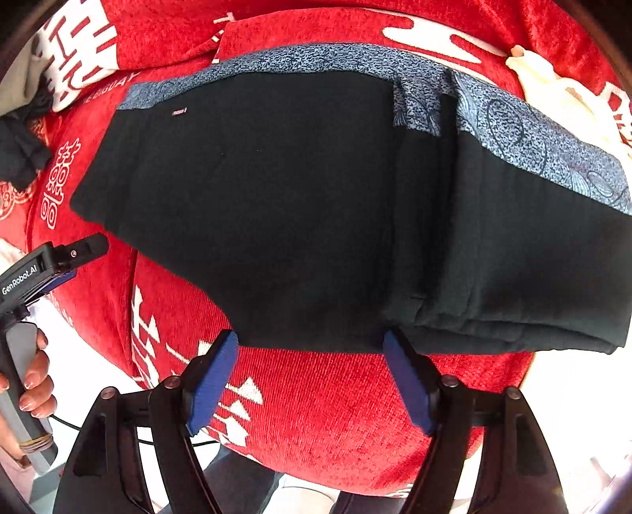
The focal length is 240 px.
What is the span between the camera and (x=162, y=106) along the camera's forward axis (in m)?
0.18

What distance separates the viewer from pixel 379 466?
13.5 centimetres

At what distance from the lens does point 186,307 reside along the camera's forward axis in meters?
0.17

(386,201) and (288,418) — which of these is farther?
(288,418)

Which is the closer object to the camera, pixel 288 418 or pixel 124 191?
pixel 288 418

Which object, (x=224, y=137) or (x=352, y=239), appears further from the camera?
(x=224, y=137)

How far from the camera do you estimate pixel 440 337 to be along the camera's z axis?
4.25 inches

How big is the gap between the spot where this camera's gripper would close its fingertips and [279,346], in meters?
0.03

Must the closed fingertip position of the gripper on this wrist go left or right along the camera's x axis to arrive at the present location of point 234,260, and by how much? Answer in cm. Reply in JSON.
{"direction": "left", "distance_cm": 4.8}

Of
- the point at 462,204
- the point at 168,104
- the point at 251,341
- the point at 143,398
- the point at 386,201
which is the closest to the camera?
the point at 143,398

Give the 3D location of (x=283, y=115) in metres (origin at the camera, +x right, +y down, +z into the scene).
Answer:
(-0.018, -0.105, 0.142)

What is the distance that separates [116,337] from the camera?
223 mm

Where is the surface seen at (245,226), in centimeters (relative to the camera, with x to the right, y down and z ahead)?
(-4.0, -2.6, 14.4)

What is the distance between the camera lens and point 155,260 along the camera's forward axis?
0.17m

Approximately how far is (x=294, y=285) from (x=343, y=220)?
0.04 m

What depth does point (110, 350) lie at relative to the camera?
235 millimetres

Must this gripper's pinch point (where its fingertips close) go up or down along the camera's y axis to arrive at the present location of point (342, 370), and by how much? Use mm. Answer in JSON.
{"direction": "down", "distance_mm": 25}

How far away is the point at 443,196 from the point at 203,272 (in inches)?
5.97

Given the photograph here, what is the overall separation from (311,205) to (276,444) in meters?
0.18

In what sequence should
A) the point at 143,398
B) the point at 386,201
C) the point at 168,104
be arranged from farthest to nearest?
the point at 168,104
the point at 386,201
the point at 143,398

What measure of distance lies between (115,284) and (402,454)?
0.32 meters

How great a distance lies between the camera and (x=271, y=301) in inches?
5.42

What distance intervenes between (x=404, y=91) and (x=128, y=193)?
248 mm

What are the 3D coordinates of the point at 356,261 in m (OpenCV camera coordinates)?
(0.025, -0.004, 0.126)

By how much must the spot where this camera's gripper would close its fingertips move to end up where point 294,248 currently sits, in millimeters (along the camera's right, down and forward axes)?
(-10, -48, 6)

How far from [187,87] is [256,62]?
8.6 cm

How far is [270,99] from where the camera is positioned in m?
0.14
